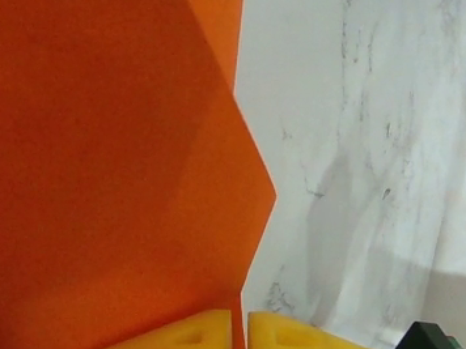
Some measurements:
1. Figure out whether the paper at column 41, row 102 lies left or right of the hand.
left
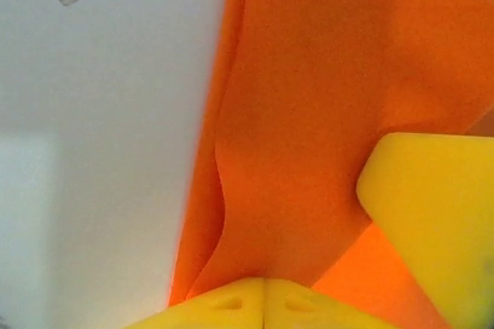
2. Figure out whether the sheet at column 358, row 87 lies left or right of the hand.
right
